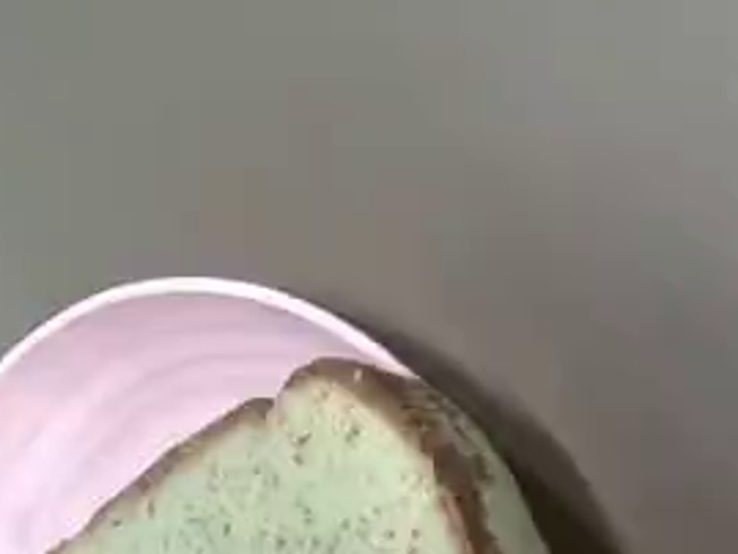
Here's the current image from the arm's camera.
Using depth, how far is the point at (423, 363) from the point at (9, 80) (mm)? 157 mm.
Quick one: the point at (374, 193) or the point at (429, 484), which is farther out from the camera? The point at (374, 193).
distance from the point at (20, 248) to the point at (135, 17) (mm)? 69 mm.
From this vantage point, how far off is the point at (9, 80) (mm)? 316 mm.
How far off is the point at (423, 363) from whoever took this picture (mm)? 223 mm.
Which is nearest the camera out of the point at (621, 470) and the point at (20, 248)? The point at (621, 470).
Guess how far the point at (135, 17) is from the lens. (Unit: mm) 288 mm.
